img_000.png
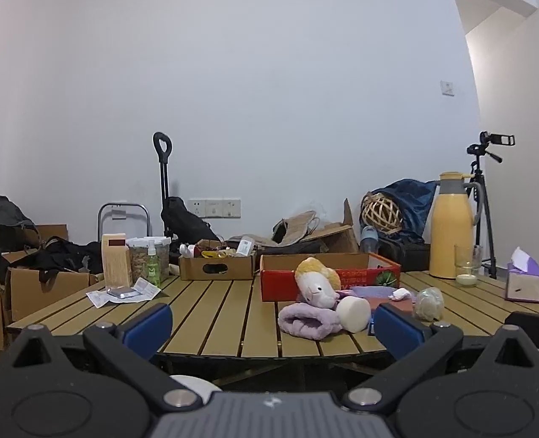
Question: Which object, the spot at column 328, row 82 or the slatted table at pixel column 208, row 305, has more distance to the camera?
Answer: The spot at column 328, row 82.

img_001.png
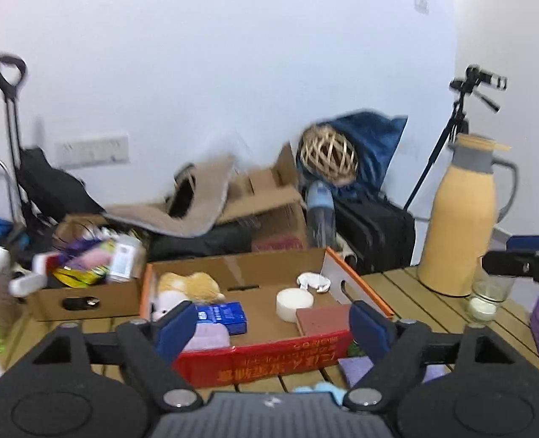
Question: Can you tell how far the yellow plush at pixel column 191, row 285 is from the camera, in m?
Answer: 0.48 m.

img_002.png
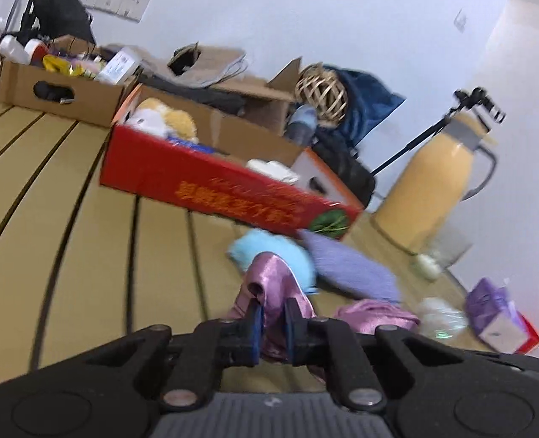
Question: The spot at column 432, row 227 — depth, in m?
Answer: 0.52 m.

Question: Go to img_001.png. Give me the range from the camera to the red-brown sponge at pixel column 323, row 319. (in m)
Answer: 0.43 m.

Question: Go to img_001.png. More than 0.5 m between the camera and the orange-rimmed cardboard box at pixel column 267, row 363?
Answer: No.

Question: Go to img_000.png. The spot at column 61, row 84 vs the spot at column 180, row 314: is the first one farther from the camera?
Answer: Yes.

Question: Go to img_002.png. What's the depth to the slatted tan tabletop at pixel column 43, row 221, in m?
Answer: 0.21 m.

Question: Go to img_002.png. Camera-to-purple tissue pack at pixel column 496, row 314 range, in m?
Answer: 0.40 m.

